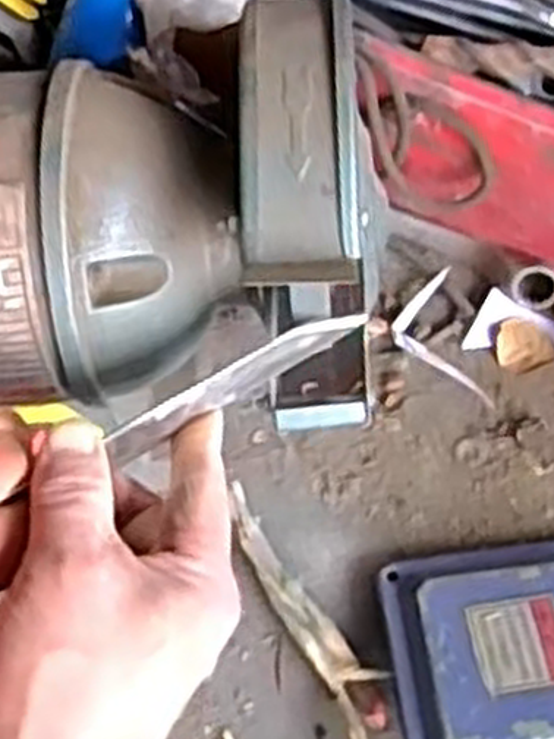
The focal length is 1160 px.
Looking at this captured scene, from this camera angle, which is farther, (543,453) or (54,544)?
(543,453)

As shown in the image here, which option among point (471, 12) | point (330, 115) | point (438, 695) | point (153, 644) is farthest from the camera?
point (471, 12)

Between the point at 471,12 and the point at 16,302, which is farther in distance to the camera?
the point at 471,12

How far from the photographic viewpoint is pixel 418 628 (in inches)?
20.85

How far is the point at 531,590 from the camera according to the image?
536 millimetres

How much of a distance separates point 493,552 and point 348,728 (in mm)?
105

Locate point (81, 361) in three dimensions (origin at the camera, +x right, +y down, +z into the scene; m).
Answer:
(-0.072, -0.003, 0.439)

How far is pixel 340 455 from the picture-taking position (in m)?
0.592

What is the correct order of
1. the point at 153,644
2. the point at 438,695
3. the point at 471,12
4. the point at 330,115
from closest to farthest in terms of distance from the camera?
the point at 153,644, the point at 330,115, the point at 438,695, the point at 471,12

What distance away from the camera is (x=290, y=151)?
0.401 meters

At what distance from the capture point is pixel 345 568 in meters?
0.568

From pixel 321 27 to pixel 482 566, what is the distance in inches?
10.43

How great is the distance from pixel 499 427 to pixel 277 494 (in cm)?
11.8

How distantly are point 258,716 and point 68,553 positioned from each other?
0.220 m

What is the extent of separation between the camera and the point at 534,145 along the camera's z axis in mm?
535

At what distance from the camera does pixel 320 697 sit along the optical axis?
0.542 meters

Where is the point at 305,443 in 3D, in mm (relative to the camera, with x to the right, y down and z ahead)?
(15, 37, 596)

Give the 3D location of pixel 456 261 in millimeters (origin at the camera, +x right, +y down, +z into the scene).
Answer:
(98, -59, 630)

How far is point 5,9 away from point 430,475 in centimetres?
31.5

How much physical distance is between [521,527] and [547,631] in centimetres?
5.9

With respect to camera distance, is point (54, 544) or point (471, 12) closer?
point (54, 544)

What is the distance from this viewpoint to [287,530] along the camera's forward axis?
579mm

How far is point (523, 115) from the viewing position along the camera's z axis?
53.1 cm
